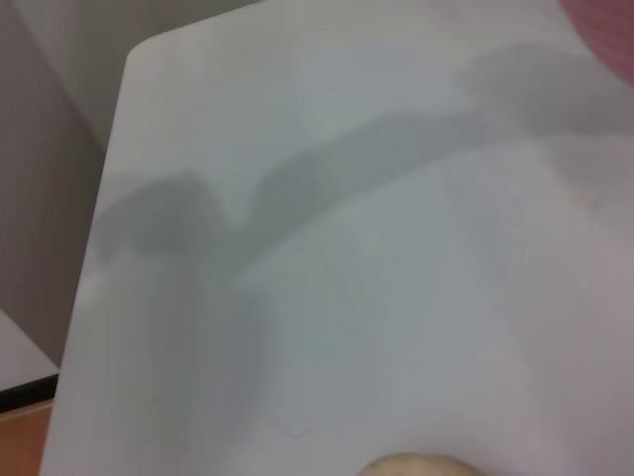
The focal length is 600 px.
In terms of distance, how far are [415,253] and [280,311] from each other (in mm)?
69

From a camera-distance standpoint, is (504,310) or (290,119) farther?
(290,119)

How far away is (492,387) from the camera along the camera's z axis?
22.7cm

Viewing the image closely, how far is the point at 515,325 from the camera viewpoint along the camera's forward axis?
0.24 meters

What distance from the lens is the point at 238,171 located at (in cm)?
36.4

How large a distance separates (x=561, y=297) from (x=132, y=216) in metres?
0.24

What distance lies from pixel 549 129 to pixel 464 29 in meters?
0.13

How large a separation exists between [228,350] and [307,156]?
13.6cm

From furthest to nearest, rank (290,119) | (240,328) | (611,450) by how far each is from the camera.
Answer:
(290,119), (240,328), (611,450)

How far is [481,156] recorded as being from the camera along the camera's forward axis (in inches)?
12.59

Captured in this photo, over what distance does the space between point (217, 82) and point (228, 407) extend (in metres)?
0.28

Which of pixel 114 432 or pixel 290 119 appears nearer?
pixel 114 432

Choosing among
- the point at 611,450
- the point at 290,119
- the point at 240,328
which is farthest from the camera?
the point at 290,119

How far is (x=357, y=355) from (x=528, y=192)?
118 mm

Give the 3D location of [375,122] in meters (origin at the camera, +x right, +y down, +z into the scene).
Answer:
(0.032, -0.071, 0.365)

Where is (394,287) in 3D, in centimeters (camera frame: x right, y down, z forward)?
(3.2, 2.2, 27.2)

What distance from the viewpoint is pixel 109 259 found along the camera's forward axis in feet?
1.11

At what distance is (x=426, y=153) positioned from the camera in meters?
0.33

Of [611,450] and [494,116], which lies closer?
[611,450]

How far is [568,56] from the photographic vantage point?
1.195 feet

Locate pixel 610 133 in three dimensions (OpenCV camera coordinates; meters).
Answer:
(0.146, -0.054, 0.308)

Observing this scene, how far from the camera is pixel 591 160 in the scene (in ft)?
0.98

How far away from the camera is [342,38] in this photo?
0.45 m
